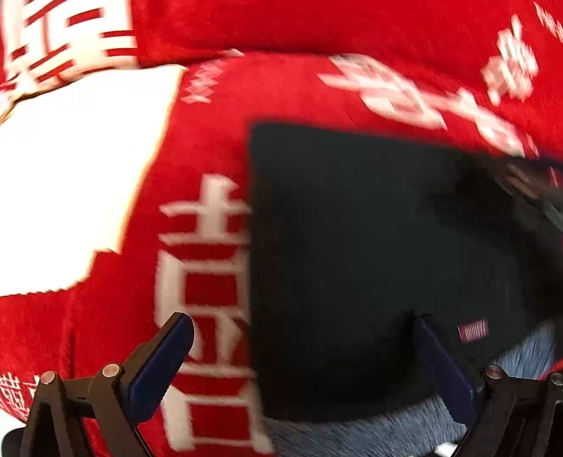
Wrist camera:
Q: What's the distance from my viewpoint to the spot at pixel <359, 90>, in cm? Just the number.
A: 29.2
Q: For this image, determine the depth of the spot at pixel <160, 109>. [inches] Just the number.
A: 10.4
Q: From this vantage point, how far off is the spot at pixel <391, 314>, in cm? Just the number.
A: 12.3
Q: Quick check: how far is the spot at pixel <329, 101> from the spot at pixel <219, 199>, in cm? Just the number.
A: 17.8
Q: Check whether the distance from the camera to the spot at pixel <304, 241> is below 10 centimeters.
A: no
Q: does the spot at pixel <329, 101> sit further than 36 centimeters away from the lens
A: no
